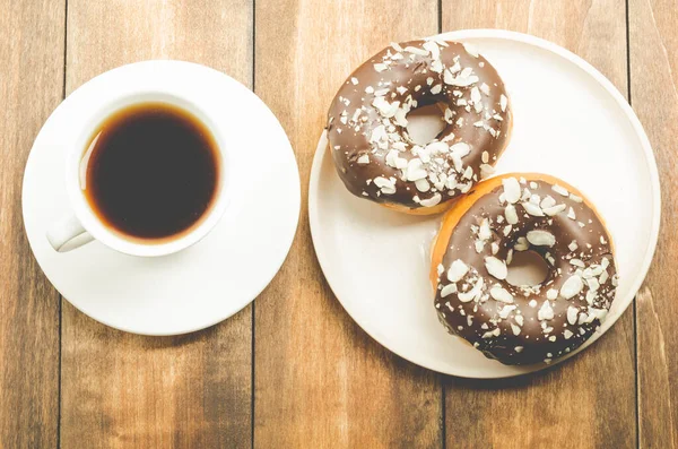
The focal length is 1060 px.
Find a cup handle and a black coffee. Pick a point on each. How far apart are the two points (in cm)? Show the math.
Cup handle: pixel (68, 234), depth ≈ 46.9 cm
Black coffee: pixel (151, 171), depth ≈ 50.0 cm
Difference across the image ≈ 4.3 cm
Depth difference = 50.0 - 46.9 = 3.1 cm
Straight-line distance = √(difference across the image² + depth difference²) = √(4.3² + 3.1²) = 5.3 cm
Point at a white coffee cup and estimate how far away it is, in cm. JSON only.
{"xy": [101, 231], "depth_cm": 47.4}
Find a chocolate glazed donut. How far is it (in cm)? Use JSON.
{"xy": [492, 256], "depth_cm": 53.7}
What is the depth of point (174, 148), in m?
0.498
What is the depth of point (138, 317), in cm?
50.9
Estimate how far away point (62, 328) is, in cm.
55.4
